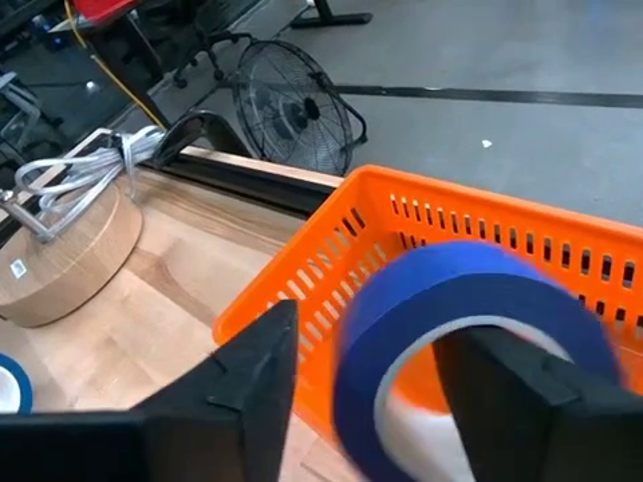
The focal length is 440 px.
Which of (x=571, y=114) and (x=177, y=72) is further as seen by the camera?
(x=177, y=72)

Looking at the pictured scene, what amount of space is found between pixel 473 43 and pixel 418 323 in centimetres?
231.2

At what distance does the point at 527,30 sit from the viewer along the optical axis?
1.942 m

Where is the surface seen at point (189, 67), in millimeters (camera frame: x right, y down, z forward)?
(-1054, -1388, 3495)

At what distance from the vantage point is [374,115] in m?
1.967

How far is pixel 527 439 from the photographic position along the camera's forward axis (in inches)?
2.54

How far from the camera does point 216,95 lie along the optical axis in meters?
2.847

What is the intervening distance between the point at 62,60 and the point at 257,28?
58.86 inches

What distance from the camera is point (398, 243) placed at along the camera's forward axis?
23.5cm

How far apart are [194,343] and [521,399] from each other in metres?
0.237

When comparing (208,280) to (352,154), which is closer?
(208,280)

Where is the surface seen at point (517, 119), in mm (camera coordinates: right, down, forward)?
(708, -437, 1548)

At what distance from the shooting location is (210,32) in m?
3.506

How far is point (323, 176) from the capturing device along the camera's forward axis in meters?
0.322

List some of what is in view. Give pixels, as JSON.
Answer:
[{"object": "blue ring-shaped tape roll", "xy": [472, 293]}]

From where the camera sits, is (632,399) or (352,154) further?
(352,154)

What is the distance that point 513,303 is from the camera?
3.26 inches

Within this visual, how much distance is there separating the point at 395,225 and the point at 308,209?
0.290 feet
